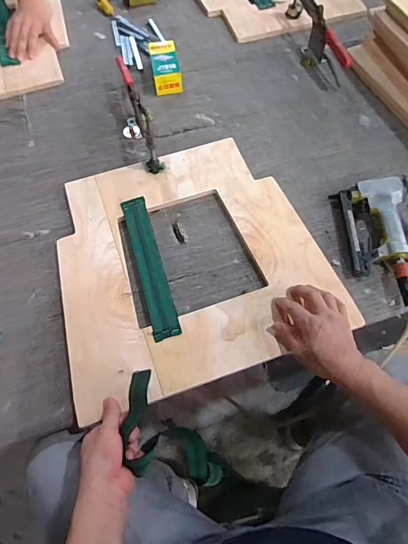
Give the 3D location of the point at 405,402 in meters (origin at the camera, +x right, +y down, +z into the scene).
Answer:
(0.260, 0.168, 0.483)

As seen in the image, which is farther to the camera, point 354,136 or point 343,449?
point 354,136

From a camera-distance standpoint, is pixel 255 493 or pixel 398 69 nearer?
pixel 398 69

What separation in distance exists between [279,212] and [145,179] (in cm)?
28.0

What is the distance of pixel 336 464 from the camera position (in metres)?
0.555

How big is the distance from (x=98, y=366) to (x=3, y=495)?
2.225ft

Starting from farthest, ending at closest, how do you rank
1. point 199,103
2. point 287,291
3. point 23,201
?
point 199,103 → point 23,201 → point 287,291

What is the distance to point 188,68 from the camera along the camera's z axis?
92.9 cm

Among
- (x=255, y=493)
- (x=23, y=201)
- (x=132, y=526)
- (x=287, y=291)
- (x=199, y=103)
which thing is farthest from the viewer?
(x=255, y=493)

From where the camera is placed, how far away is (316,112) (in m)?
0.857

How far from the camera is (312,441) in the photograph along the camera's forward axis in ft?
2.028

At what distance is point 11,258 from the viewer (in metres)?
0.714

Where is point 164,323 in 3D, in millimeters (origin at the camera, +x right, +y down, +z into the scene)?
(-67, 87, 631)

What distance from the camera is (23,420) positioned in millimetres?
587

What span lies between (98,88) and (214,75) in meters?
0.285

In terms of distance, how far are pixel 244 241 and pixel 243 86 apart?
1.391ft

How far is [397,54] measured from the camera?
2.703 feet

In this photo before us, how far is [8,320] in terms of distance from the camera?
0.656 meters

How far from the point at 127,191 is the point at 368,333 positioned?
0.856 metres

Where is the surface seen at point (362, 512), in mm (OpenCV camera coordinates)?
(205, 310, 482)

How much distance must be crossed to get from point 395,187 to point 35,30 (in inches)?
36.95

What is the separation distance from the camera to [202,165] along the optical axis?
786 mm

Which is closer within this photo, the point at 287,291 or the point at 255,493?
the point at 287,291
